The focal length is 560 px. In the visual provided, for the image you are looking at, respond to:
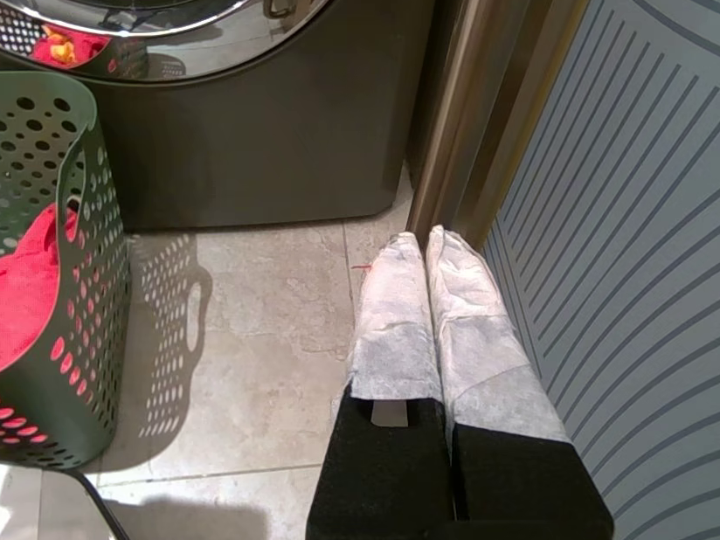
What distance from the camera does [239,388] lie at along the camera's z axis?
761 millimetres

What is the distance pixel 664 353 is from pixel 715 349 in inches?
1.14

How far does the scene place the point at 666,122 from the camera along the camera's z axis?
0.232 m

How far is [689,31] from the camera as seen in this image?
215 mm

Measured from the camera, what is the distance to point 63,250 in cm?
51.9

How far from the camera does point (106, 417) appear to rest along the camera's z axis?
661mm

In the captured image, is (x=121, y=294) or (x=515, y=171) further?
(x=121, y=294)

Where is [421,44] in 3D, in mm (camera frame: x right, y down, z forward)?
(75, -276, 687)

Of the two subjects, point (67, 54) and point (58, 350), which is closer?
point (58, 350)

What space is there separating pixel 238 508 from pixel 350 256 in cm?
40.8

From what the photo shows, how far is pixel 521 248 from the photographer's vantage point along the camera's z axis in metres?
0.364

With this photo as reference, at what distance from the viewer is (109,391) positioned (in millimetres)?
673

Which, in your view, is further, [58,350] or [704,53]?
[58,350]

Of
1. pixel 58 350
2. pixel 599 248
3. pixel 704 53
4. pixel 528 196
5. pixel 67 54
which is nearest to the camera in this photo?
pixel 704 53

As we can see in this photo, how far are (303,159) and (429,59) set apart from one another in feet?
0.712

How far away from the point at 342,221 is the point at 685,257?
0.735 meters

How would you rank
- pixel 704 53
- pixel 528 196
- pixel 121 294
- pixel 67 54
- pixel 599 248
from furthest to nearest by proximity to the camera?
pixel 121 294 > pixel 67 54 > pixel 528 196 > pixel 599 248 > pixel 704 53

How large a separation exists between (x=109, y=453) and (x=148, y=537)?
4.54 inches

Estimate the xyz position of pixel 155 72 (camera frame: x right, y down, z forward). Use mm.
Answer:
(-234, -225, 650)

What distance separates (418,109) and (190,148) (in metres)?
0.326

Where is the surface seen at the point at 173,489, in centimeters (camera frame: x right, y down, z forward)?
(-22.3, 26.3, 67.6)

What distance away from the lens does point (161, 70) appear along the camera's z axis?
64.6 centimetres

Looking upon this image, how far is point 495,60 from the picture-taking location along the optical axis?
22.4cm
